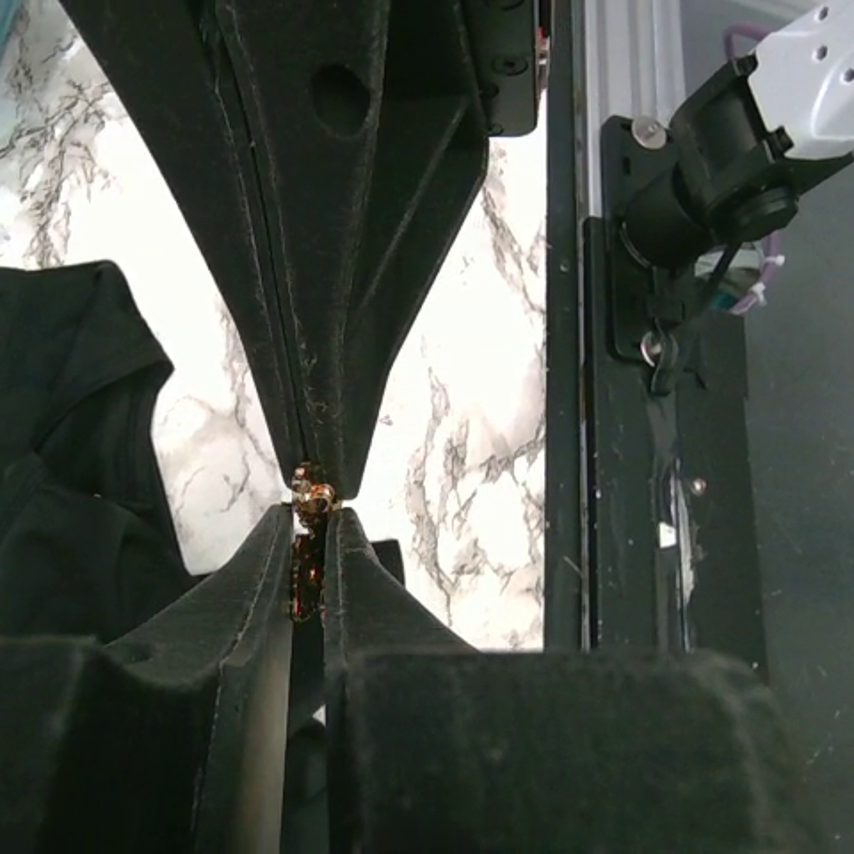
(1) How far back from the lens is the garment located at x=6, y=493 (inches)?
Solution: The camera sees the garment located at x=6, y=493 at a depth of 11.9 in.
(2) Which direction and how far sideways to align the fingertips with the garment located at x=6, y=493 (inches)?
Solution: I need to move sideways to line up with the garment located at x=6, y=493, and the move is 5.5 in left.
